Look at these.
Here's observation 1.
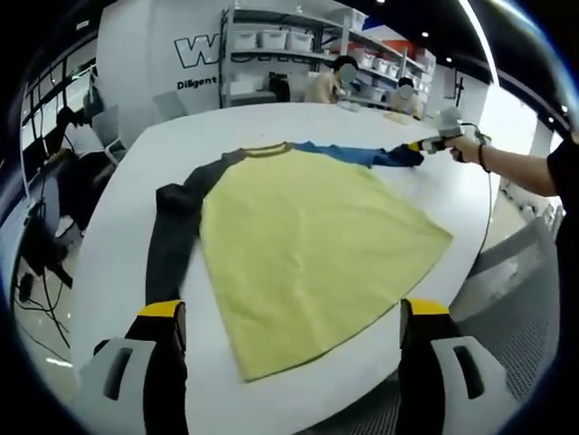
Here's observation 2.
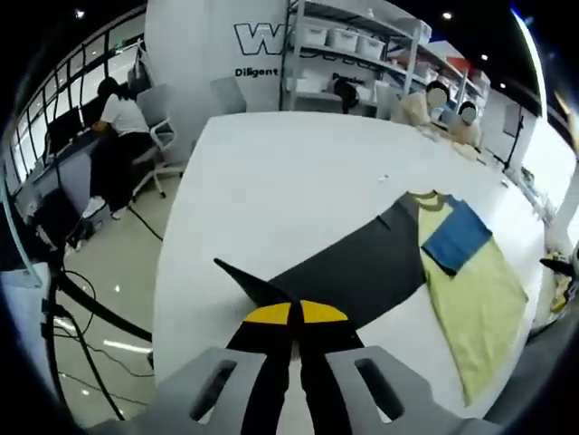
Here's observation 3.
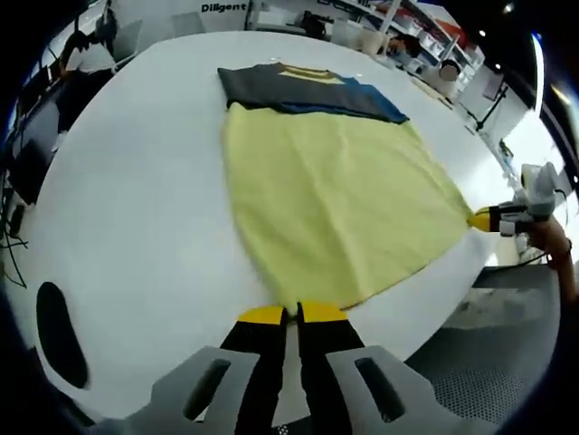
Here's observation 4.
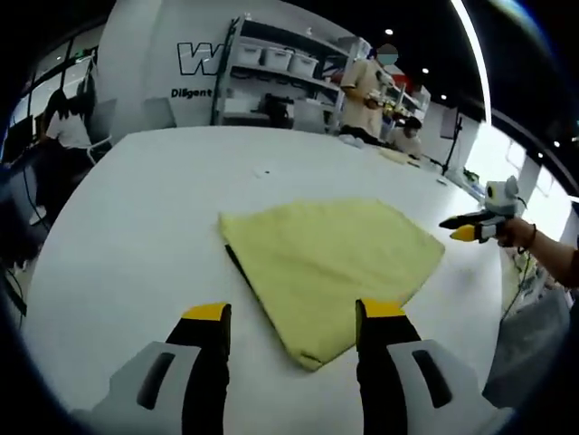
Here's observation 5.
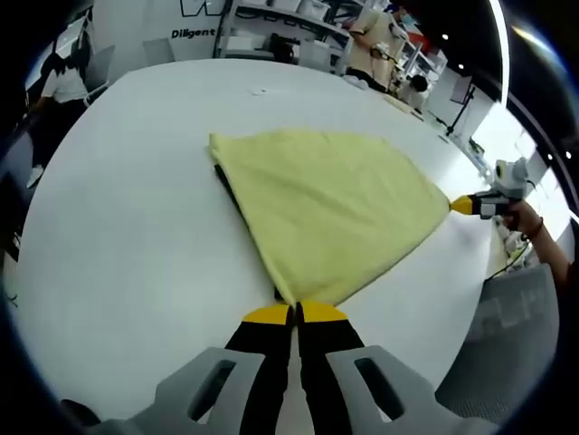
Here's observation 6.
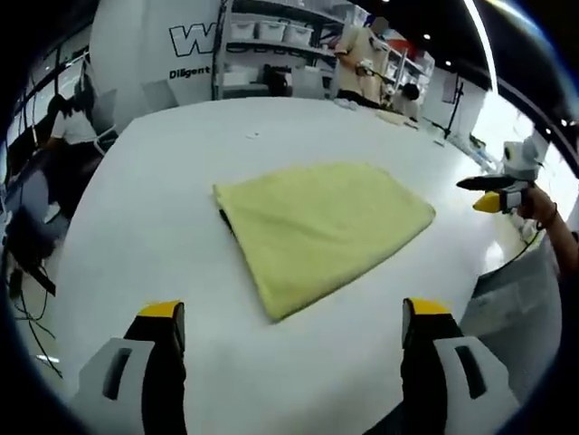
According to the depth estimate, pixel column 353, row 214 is 0.29 m from the camera.
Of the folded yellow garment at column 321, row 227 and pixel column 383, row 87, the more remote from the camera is pixel column 383, row 87.
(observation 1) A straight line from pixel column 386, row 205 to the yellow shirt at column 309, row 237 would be 0.17 m long.
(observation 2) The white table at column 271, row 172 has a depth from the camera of 0.40 m.
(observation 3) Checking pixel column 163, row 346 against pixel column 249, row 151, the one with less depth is pixel column 163, row 346.
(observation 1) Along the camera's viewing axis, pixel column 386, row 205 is 0.32 m out.
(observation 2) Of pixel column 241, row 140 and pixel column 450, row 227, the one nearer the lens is pixel column 450, row 227.
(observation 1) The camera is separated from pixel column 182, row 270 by 0.20 m.
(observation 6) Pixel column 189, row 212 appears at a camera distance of 0.25 m.
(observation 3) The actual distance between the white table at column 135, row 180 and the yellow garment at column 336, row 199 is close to 0.20 m.
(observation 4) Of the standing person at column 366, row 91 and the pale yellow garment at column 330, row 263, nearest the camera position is the pale yellow garment.
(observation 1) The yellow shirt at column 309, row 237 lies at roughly 0.25 m from the camera.
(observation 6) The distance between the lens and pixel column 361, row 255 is 0.24 m.
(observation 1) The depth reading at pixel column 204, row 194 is 0.30 m.
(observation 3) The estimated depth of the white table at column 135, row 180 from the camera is 0.13 m.
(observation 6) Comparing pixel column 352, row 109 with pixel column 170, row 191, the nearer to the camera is pixel column 170, row 191.
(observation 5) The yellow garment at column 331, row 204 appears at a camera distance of 0.19 m.
